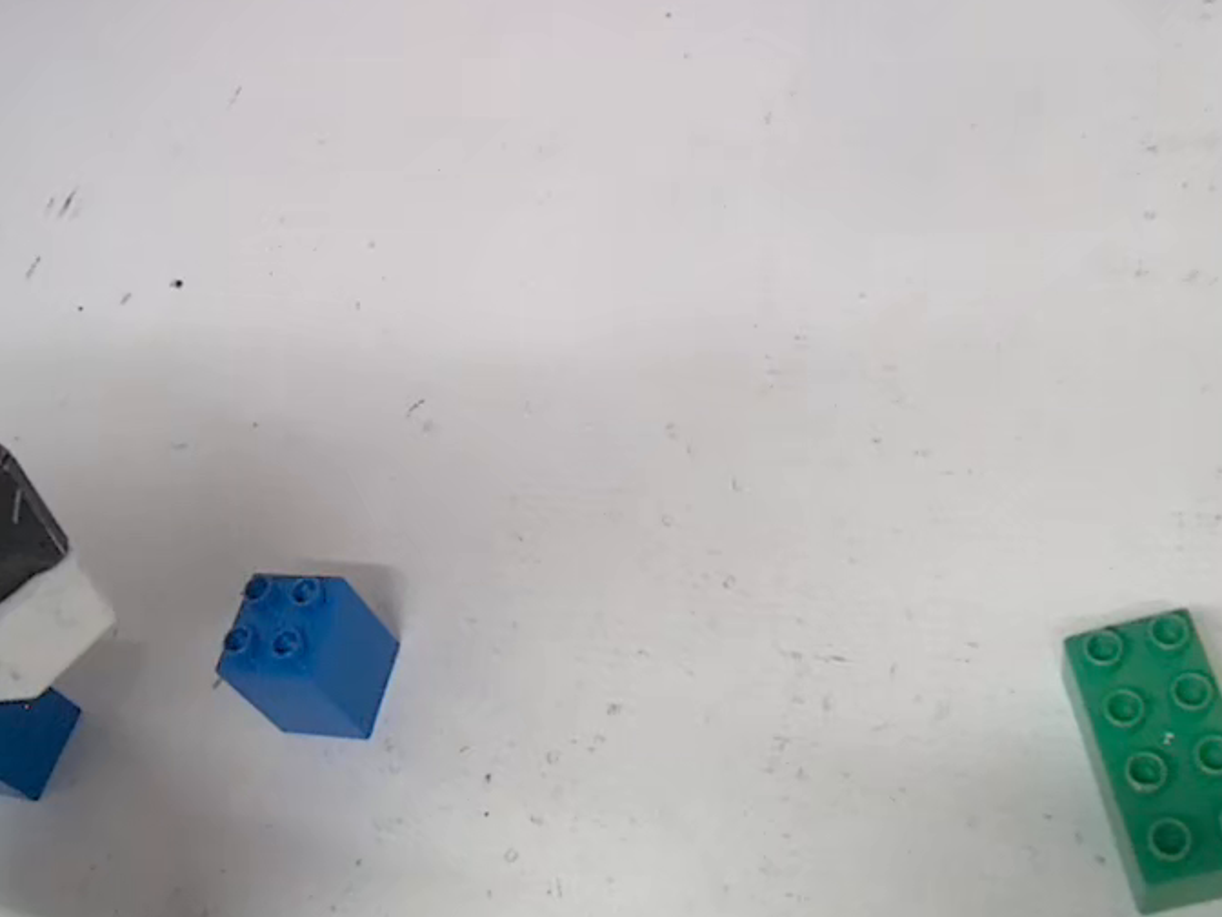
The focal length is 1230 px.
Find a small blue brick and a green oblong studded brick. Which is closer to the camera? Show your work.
Small blue brick: pixel (313, 652), depth ≈ 34.9 cm
Green oblong studded brick: pixel (1173, 766), depth ≈ 29.1 cm
Depths: 29.1 < 34.9
Closer to the camera: green oblong studded brick
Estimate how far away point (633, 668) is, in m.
0.36
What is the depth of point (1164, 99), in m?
0.42
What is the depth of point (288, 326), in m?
0.48
